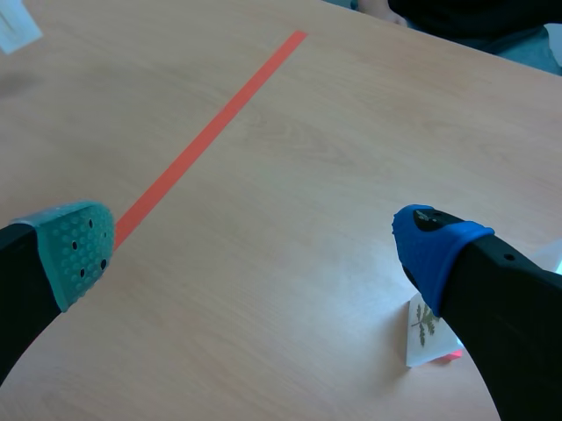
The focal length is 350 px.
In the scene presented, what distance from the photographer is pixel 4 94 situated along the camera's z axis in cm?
42.8

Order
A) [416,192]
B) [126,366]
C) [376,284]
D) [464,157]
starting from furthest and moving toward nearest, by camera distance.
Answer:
[464,157]
[416,192]
[376,284]
[126,366]

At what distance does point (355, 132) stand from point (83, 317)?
1.119 feet

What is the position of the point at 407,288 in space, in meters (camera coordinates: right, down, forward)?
(0.112, 0.074, 0.318)

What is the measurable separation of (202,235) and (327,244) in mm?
123

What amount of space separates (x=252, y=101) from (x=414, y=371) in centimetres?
34.6

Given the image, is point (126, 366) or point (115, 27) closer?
point (126, 366)

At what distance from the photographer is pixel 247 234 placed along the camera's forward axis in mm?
340

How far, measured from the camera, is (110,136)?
0.398 metres

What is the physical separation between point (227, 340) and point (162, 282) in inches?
3.18

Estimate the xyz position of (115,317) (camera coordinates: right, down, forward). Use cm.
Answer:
(-14.8, 9.4, 29.4)

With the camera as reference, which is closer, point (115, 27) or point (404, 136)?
point (404, 136)

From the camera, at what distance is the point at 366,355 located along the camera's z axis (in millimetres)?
287

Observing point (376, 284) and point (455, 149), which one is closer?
point (376, 284)

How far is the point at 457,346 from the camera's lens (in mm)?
209

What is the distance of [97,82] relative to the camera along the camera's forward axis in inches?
17.50

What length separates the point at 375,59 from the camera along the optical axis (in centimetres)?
48.9

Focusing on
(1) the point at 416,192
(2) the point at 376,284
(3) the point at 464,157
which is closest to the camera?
(2) the point at 376,284

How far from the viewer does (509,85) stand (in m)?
0.470

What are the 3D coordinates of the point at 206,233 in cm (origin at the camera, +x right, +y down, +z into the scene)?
(-7.8, 2.5, 33.8)

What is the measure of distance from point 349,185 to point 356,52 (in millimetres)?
239

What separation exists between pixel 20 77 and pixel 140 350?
0.403 metres

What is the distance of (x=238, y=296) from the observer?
30.8 centimetres
